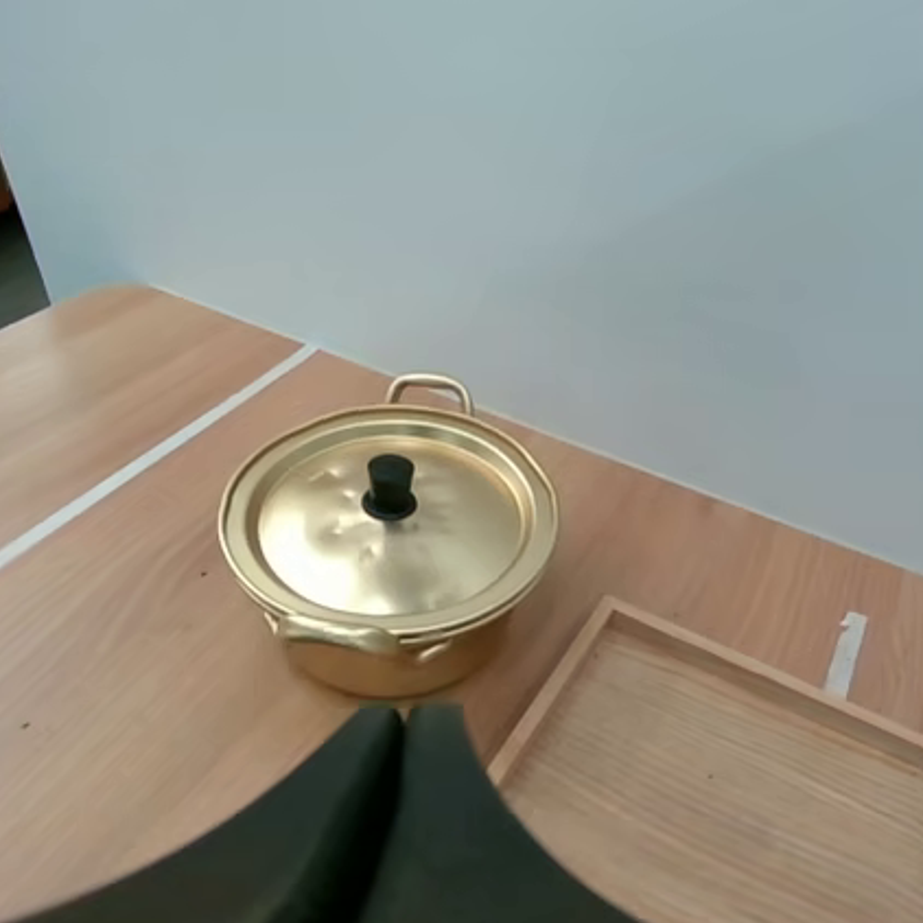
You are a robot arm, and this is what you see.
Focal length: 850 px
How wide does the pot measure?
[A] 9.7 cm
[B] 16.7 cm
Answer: B
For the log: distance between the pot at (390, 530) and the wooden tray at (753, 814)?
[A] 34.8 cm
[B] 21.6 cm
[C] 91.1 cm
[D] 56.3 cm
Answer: B
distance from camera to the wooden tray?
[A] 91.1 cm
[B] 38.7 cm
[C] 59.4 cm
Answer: B
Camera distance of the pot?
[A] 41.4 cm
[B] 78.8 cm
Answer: A
